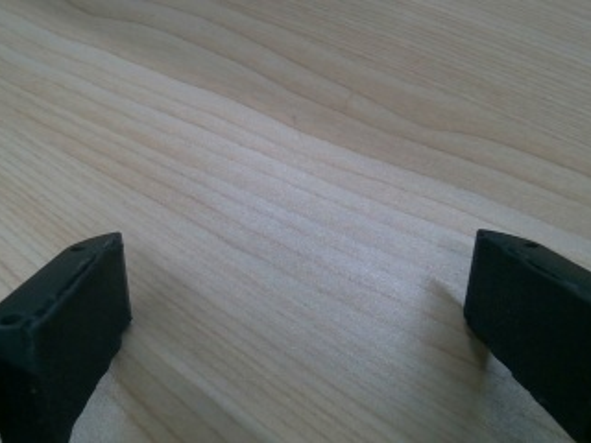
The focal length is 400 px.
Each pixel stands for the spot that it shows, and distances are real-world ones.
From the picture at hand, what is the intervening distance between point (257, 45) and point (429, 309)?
10.9 centimetres

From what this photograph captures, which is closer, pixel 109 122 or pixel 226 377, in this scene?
pixel 226 377

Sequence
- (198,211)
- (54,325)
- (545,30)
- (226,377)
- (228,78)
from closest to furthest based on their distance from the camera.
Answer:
(54,325) < (226,377) < (198,211) < (228,78) < (545,30)

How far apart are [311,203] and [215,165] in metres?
0.032

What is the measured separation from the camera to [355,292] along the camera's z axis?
0.347 feet

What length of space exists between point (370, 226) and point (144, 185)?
0.067 meters

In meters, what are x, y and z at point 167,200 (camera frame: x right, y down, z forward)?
(-0.037, -0.006, 0.114)

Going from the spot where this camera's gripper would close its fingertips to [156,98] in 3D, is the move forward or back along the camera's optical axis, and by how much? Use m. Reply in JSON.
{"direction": "forward", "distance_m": 0.020}

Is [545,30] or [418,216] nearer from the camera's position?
[418,216]

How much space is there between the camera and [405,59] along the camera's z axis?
149 mm

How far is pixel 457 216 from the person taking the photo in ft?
0.390

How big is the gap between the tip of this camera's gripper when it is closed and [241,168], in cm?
2.9

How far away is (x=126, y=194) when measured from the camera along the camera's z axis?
11.4 centimetres

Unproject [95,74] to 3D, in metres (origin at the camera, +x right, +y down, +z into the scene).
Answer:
(-0.071, -0.052, 0.136)

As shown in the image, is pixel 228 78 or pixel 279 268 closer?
pixel 279 268

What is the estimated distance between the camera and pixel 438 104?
0.139 metres

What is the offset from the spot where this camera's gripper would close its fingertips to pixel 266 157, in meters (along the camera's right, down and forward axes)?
(-0.009, -0.026, 0.011)

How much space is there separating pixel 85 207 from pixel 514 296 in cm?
10.8

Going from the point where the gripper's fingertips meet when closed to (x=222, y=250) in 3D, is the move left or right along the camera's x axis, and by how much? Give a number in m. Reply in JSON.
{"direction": "left", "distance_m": 0.020}

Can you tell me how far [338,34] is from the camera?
0.504ft

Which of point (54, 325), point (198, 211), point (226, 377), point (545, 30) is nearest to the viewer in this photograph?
point (54, 325)

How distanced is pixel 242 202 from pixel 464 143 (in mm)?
73

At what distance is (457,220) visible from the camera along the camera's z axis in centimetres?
11.8

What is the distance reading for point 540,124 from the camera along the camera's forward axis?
138mm

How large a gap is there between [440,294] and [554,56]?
0.110m

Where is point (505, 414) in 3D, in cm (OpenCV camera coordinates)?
(4.7, 4.4, 9.5)

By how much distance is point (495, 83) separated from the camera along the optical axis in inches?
5.75
